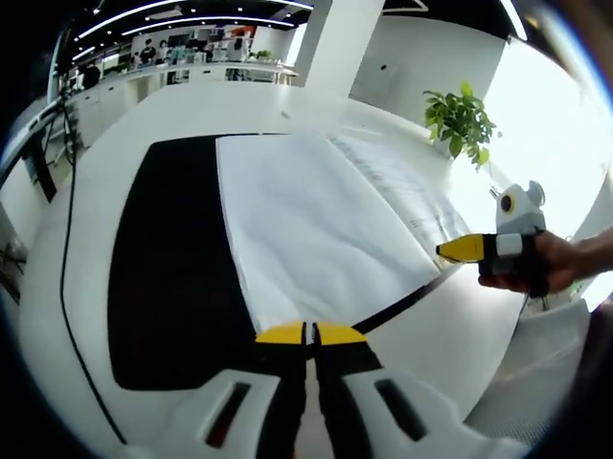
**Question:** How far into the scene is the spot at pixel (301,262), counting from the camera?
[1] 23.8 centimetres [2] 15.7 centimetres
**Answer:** [2] 15.7 centimetres

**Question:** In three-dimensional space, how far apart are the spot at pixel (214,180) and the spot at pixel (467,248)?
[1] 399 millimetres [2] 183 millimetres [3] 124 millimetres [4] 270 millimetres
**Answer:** [4] 270 millimetres

